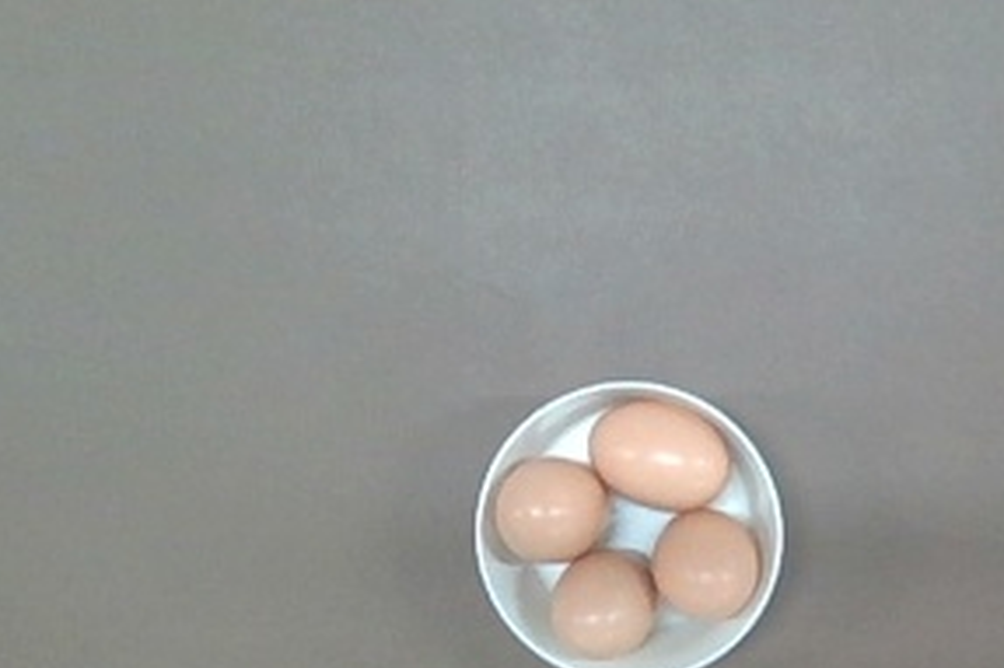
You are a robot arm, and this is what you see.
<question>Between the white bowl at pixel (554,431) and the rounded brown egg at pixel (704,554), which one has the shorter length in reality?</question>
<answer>The rounded brown egg.</answer>
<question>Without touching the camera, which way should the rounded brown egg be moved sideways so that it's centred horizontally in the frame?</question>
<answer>Left.</answer>
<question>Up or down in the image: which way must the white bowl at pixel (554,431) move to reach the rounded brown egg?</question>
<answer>Down.</answer>
